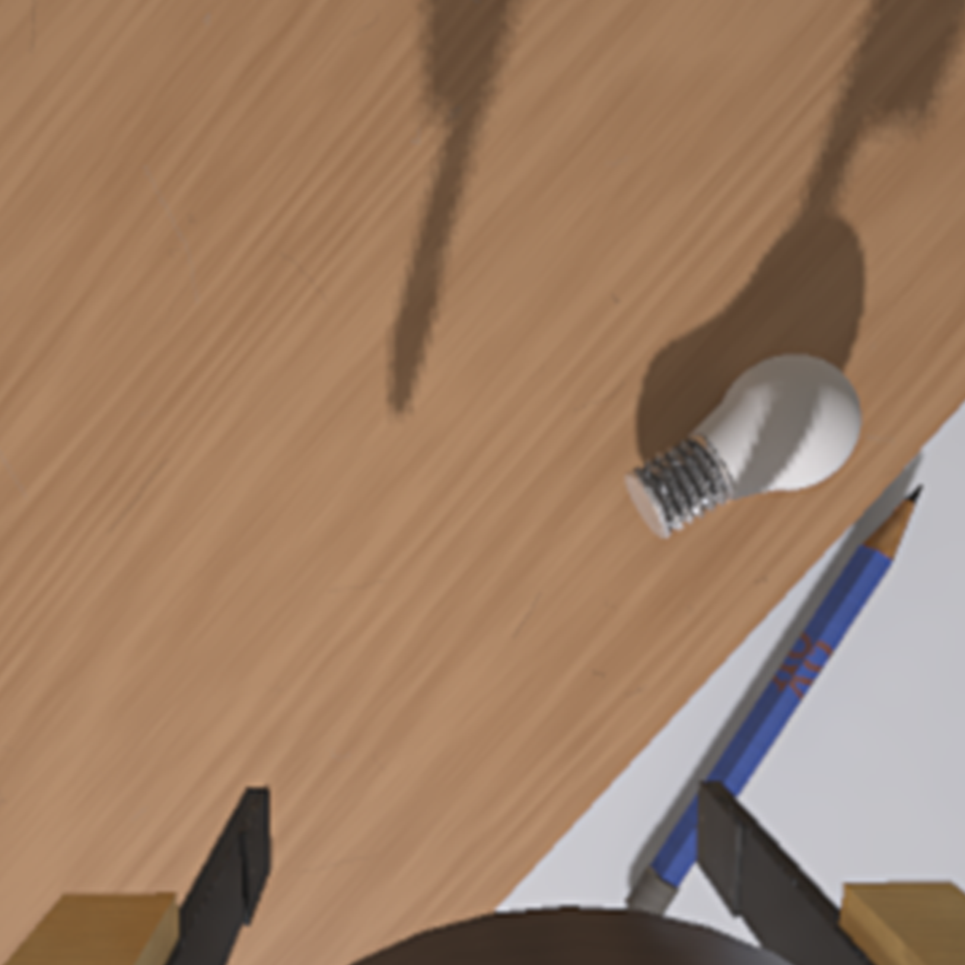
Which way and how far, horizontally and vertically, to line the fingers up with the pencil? right: 7.1 cm, then up: 0.8 cm
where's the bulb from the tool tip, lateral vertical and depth right: 5.6 cm, then up: 6.6 cm, then forward: 3.1 cm
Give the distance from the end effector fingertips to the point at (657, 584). 7.8 cm
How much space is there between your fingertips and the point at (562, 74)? 16.0 cm
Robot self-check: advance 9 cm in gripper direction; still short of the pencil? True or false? false
